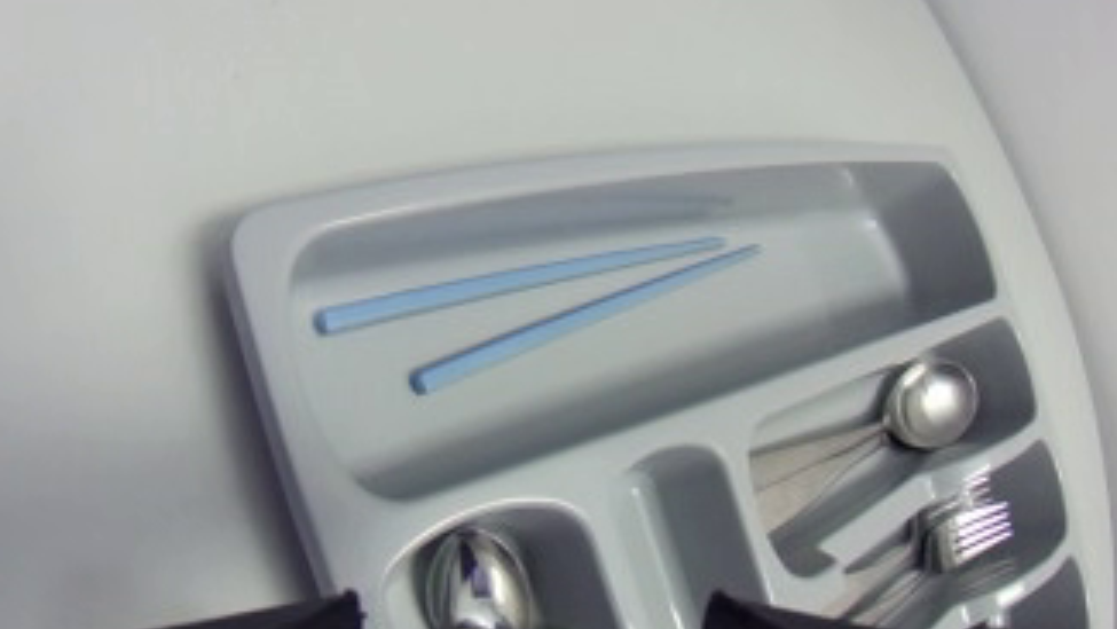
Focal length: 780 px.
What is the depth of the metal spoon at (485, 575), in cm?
21.8
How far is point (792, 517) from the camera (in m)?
0.297
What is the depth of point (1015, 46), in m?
0.550
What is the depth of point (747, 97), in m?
0.364
